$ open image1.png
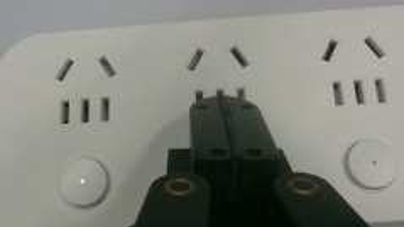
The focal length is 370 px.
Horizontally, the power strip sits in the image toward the right.
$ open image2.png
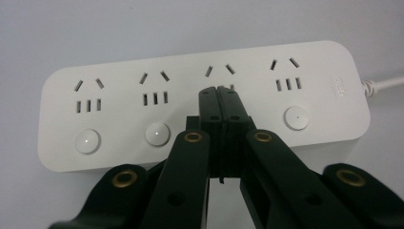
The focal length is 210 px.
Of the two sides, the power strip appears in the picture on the left.
